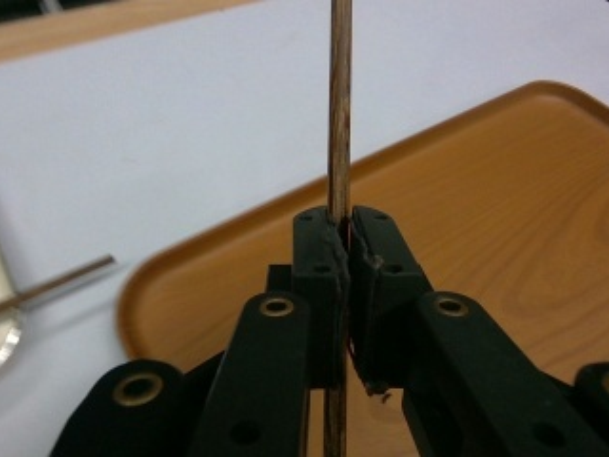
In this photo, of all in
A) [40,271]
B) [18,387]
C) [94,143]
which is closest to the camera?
[18,387]

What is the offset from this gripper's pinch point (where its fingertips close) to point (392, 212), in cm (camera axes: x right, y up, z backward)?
(4.5, 1.8, -13.8)

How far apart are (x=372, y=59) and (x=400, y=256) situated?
31.7 cm

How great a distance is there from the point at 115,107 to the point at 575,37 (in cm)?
44.3

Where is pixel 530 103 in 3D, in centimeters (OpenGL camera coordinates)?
(18.2, 10.1, -33.4)

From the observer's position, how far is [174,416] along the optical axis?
2.15 inches

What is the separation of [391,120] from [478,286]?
14.3 cm

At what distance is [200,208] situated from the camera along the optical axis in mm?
245

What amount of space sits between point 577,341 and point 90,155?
0.301 metres

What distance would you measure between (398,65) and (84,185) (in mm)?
266

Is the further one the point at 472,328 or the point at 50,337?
the point at 50,337

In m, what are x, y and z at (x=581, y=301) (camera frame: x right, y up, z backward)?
(0.152, -0.040, -0.226)

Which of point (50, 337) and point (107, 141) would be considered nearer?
point (50, 337)

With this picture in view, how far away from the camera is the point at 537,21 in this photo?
432mm

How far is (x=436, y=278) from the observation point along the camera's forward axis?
0.226m

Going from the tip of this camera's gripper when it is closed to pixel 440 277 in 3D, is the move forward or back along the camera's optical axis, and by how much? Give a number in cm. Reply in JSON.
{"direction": "forward", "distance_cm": 11.4}

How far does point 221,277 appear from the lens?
21.5 cm

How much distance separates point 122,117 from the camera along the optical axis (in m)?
0.286

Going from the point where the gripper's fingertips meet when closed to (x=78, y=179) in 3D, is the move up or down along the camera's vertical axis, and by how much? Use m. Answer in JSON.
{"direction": "up", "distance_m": 0.037}

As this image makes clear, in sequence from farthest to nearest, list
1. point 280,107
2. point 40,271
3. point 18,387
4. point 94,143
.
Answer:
point 280,107 → point 94,143 → point 40,271 → point 18,387

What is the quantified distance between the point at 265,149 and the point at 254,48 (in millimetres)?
124

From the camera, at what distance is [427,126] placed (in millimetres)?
311

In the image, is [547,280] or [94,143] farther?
[94,143]

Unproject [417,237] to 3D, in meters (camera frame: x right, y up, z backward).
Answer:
(0.066, -0.005, -0.242)

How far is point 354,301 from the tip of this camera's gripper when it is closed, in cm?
2.8

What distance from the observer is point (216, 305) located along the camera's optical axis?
0.205 m

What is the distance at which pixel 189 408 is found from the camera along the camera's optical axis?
0.060 metres
